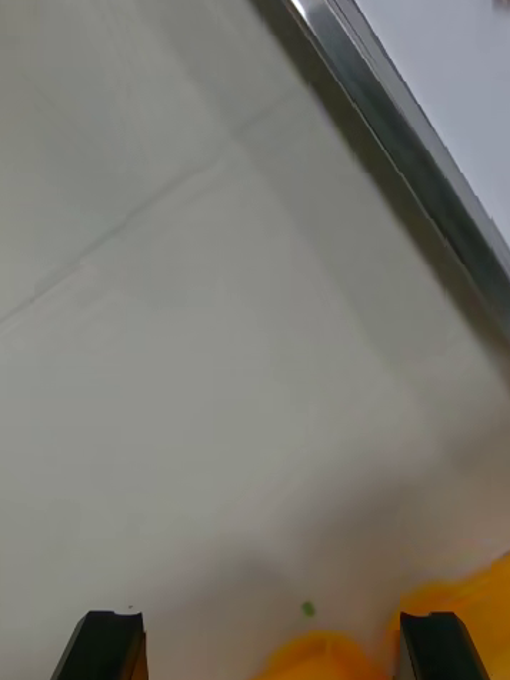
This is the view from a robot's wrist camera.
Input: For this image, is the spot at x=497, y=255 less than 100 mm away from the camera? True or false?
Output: False
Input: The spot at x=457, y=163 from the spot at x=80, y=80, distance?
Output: 15.3 cm
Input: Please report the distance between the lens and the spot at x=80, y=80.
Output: 22.7 cm
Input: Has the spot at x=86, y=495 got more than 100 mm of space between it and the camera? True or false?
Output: True
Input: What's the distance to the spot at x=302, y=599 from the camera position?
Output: 26.0 cm
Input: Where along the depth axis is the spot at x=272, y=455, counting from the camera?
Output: 24.8 cm
